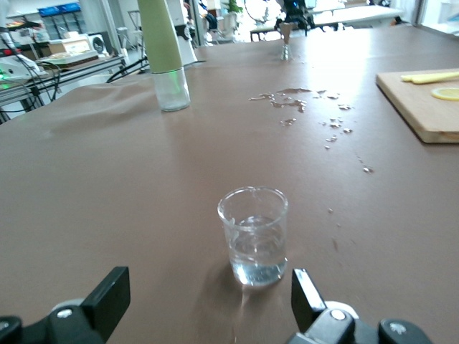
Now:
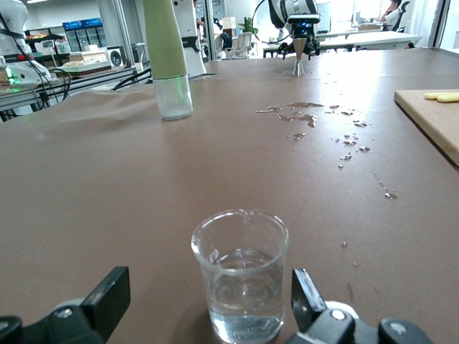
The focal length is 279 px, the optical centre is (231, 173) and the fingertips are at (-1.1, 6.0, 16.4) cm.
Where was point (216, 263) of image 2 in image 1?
[237, 224]
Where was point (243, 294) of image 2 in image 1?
[255, 247]
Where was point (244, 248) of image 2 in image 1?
[254, 215]
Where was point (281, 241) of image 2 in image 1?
[282, 207]
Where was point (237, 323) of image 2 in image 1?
[252, 268]
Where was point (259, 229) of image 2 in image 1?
[264, 200]
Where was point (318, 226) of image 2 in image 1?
[309, 198]
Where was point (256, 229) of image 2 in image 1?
[262, 201]
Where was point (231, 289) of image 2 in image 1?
[247, 243]
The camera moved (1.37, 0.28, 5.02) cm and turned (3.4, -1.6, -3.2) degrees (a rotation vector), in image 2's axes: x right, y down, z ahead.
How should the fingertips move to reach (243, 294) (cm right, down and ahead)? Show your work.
Same point in image 1: (255, 247)
Lens distortion: small
With the camera's turn undone = (255, 247) rotated by (-3.4, 1.6, 3.2) degrees = (259, 267)
Disparity in y = 267 - 294 = -27 px
Pixels from centre = 267 - 173 = 94 px
Depth = (focal length · move down - pixels from centre · move ahead) / disparity = (279 · 0.28 - 94 · 5.02) / (-27) = (78.12 - 471.88) / (-27) = -393.76 / (-27) = 14.6 cm
Right of the camera = (x - centre x) · depth / focal length = (243 - 231) · 14.6 / 279 = 0.6 cm
Down from the camera = (y - centre y) · depth / focal length = (294 - 173) · 14.6 / 279 = 6.3 cm
Offset = (right, down, depth) - fingertips = (0.6, 6.3, 14.6) - (-1.1, 6.0, 16.4) = (1.7, 0.3, -1.8) cm
Between the fingers? yes
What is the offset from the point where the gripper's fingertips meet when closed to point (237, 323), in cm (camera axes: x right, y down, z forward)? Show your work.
Same point in image 1: (252, 268)
Lens distortion: small
With the camera's turn undone = (252, 268) rotated by (-3.4, 1.6, 3.2) degrees = (254, 288)
Disparity in y = 288 - 323 = -35 px
Pixels from centre = 288 - 173 = 115 px
Depth = (focal length · move down - pixels from centre · move ahead) / disparity = (279 · 0.28 - 115 · 5.02) / (-35) = (78.12 - 577.3) / (-35) = -499.18 / (-35) = 14.3 cm
Right of the camera = (x - centre x) · depth / focal length = (237 - 231) · 14.3 / 279 = 0.3 cm
Down from the camera = (y - centre y) · depth / focal length = (323 - 173) · 14.3 / 279 = 7.7 cm
Offset = (right, down, depth) - fingertips = (0.3, 7.7, 14.3) - (-1.1, 6.0, 16.4) = (1.4, 1.7, -2.1) cm
Between the fingers? maybe
